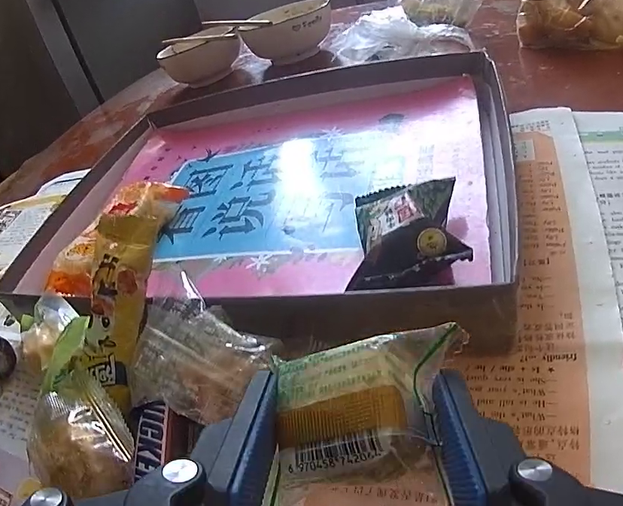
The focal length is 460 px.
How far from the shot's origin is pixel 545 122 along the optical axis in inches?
10.51

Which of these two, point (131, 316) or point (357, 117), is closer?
point (131, 316)

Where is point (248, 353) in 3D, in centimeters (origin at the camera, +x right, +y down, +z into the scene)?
(-2.2, 3.5, 15.7)

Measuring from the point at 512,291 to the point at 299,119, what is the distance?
9.86 inches

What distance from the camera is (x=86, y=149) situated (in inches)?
20.91

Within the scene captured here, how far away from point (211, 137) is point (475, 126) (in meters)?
0.217

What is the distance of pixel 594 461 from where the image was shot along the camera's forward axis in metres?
0.121

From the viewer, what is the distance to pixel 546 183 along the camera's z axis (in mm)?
226

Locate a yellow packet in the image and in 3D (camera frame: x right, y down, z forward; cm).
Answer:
(120, 295), at (-7.6, 1.6, 17.2)

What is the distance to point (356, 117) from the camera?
0.322 meters

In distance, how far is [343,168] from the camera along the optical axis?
27.8cm

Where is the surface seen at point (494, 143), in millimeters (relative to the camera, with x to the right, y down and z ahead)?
(102, -63, 240)

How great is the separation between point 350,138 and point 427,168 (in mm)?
72

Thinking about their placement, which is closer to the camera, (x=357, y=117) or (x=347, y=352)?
(x=347, y=352)

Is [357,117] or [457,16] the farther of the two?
[457,16]

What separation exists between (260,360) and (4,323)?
25.8cm

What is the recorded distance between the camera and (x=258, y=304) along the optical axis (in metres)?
0.174

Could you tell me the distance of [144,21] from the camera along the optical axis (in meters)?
1.094
